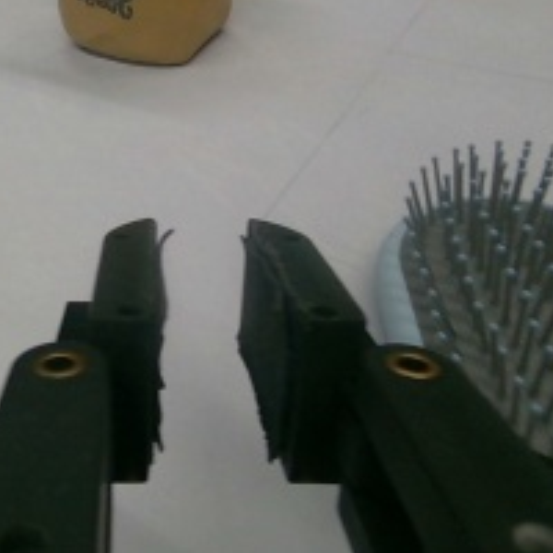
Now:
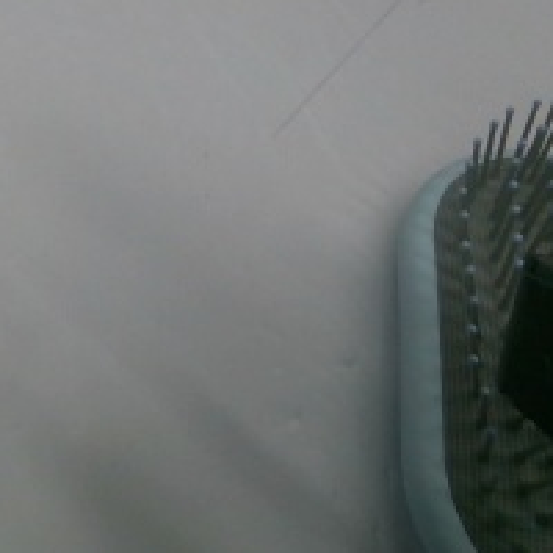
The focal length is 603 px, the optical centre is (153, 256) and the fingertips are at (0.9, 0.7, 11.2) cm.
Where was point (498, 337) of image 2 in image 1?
[473, 333]
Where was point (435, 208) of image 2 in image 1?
[398, 248]
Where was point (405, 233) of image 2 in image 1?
[379, 273]
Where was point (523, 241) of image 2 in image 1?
[470, 259]
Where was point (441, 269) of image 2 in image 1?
[412, 291]
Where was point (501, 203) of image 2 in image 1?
[447, 235]
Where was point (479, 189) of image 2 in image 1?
[428, 227]
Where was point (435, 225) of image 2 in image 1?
[400, 260]
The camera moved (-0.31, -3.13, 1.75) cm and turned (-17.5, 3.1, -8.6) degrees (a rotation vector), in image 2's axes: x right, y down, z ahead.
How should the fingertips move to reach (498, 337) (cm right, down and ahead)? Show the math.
Match in image 1: (473, 333)
Lens distortion: small
Without the rotation = (473, 333) rotated by (17.5, -3.1, 8.6) degrees = (430, 192)
Shift in y = 192 − 337 = -145 px
Pixels from centre = 192 − 256 = -64 px
Depth = (focal length × move down − pixels from centre × move ahead) / shift = (603 × (-3.13) − (-64) × 1.75) / (-145) = (-1887.39 − (-112)) / (-145) = -1775.39 / (-145) = 12.2 cm
Right of the camera = (x − centre x) × depth / focal length = (498 − 153) × 12.2 / 603 = 7.0 cm
Down from the camera = (y − centre y) × depth / focal length = (337 − 256) × 12.2 / 603 = 1.6 cm
From the fingertips = (right, down, depth) − fingertips = (7.0, 1.6, 12.2) − (0.9, 0.7, 11.2) = (6.1, 0.9, 1.0) cm
Between the fingers? no
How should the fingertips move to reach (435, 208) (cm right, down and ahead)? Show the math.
Match in image 1: (398, 248)
Lens distortion: small
Without the rotation = (398, 248) rotated by (17.5, -3.1, 8.6) degrees = (383, 96)
Shift in y = 96 − 208 = -112 px
Pixels from centre = 96 − 256 = -160 px
Depth = (focal length × move down − pixels from centre × move ahead) / shift = (603 × (-3.13) − (-160) × 1.75) / (-112) = (-1887.39 − (-280)) / (-112) = -1607.39 / (-112) = 14.4 cm
Right of the camera = (x − centre x) × depth / focal length = (435 − 153) × 14.4 / 603 = 6.7 cm
Down from the camera = (y − centre y) × depth / focal length = (208 − 256) × 14.4 / 603 = -1.1 cm
From the fingertips = (right, down, depth) − fingertips = (6.7, -1.1, 14.4) − (0.9, 0.7, 11.2) = (5.8, -1.8, 3.2) cm
Between the fingers? no
